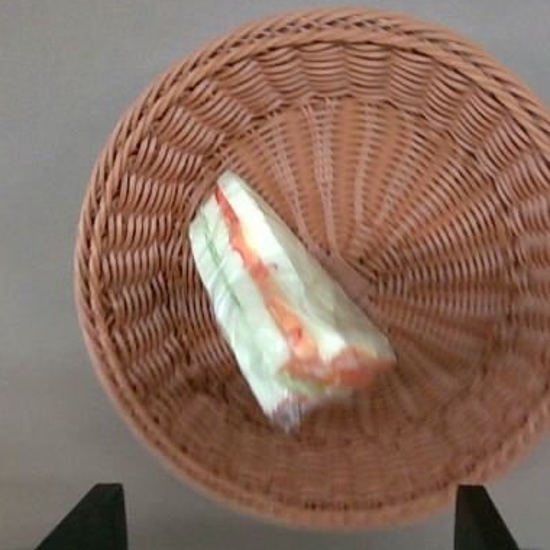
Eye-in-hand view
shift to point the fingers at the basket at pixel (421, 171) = Right by 6.4 centimeters / up by 10.7 centimeters.
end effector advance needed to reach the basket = 19.2 centimeters.
